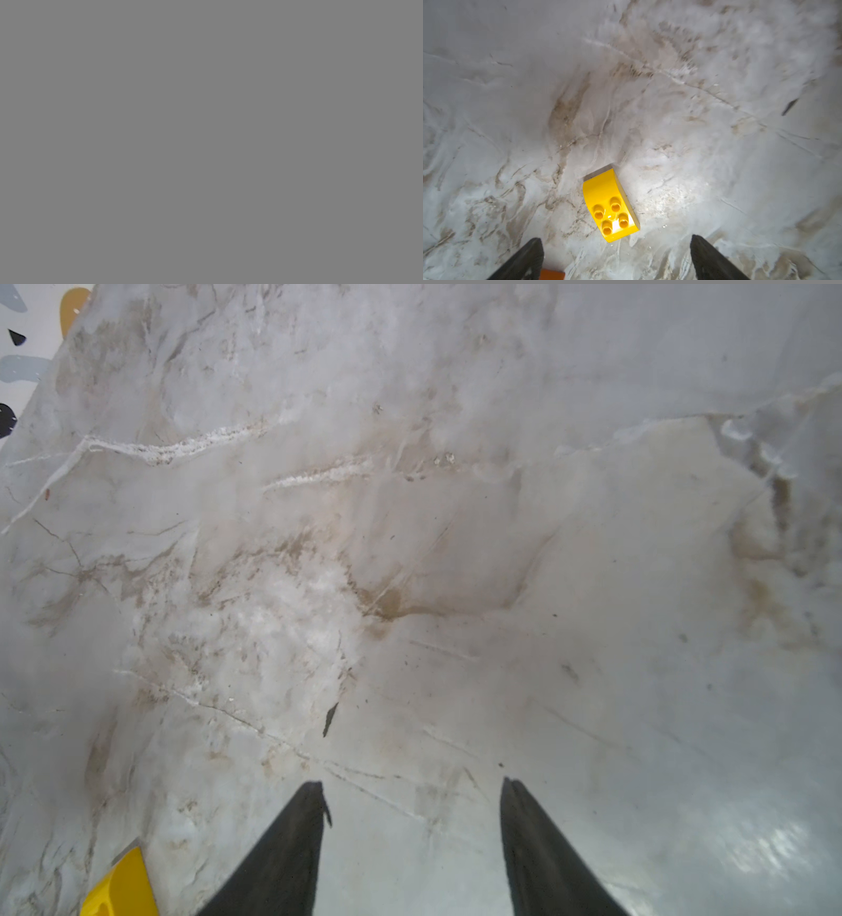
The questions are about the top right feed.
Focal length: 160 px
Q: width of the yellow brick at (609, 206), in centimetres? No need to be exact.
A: ~3 cm
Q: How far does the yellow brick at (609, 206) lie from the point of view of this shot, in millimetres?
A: ~142 mm
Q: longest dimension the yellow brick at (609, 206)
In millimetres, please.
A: ~58 mm
